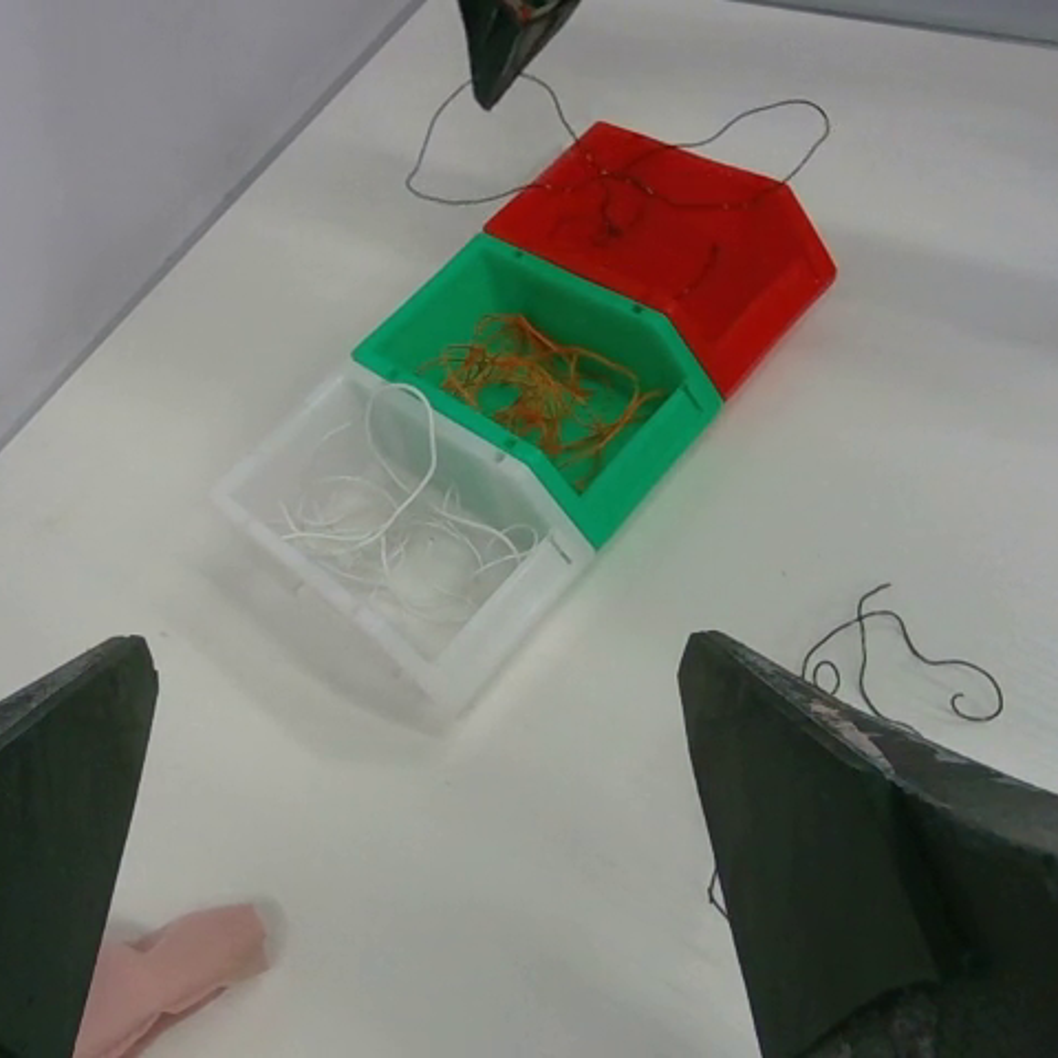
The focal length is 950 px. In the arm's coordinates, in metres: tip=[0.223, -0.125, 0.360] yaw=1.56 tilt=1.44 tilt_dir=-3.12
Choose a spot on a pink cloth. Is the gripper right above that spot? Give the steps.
Pink cloth: at (162, 975)
Going straight down, the gripper lands at: (619, 959)
Offset right in the picture ≈ -0.202 m
Offset up in the picture ≈ -0.006 m
Picture right, in the arm's axes = (cos(yaw), sin(yaw)) = (cos(1.56), sin(1.56)) = (0.011, 1.000)
Picture up, in the arm's axes = (-sin(yaw), cos(yaw)) = (-1.000, 0.011)
Move = offset right × picture right + offset up × picture up = -0.202 × (0.011, 1.000) + (-0.006) × (-1.000, 0.011) = (0.004, -0.202) m
Target = tip + move = (0.223, -0.125) + (0.004, -0.202) = (0.227, -0.327) m
Distance to move = √(0.004² + (-0.202)²) = 0.202 m
Lined up (within 0.02 m)? 0.202 ≥ 0.02, so no
